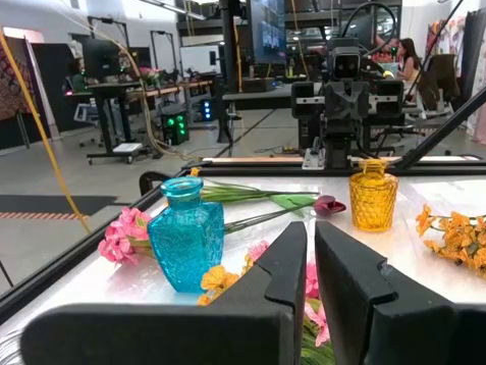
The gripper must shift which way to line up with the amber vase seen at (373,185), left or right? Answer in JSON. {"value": "right"}
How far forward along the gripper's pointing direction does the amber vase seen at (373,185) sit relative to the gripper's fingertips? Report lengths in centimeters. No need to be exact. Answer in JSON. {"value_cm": 35}
